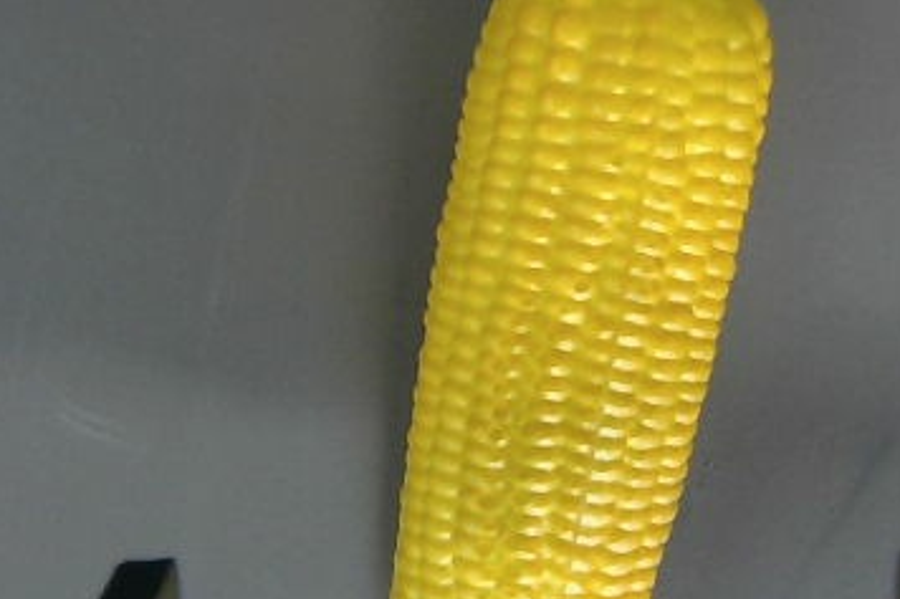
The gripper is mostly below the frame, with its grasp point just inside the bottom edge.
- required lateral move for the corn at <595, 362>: right
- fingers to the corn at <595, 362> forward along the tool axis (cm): 3
